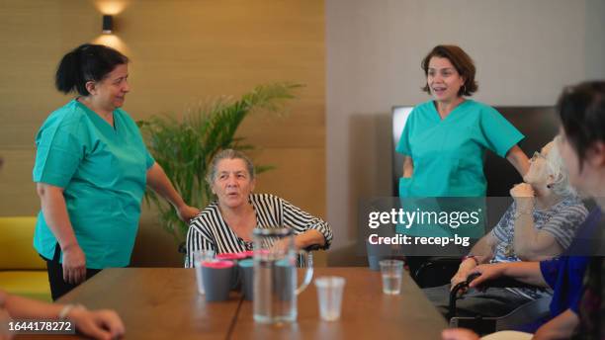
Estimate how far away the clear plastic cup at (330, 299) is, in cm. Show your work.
Opposite edges: (329, 276), (329, 321)
Physical size ≈ 11.0 cm
Apparent size = 321 - 276 = 45 px
Focal length ≈ 690 px
Distance = focal length · physical size / apparent size = 690 · 11.0 / 45 = 168.7 cm
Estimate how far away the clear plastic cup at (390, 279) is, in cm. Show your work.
Opposite edges: (391, 259), (391, 295)
Physical size ≈ 10.3 cm
Apparent size = 295 - 259 = 36 px
Distance = focal length · physical size / apparent size = 690 · 10.3 / 36 = 197.4 cm
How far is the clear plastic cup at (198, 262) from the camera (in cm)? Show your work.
Opposite edges: (203, 249), (203, 294)
Physical size ≈ 12.5 cm
Apparent size = 294 - 249 = 45 px
Distance = focal length · physical size / apparent size = 690 · 12.5 / 45 = 191.7 cm
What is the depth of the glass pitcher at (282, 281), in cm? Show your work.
Opposite edges: (282, 228), (282, 322)
Physical size ≈ 21.8 cm
Apparent size = 322 - 228 = 94 px
Distance = focal length · physical size / apparent size = 690 · 21.8 / 94 = 160.0 cm
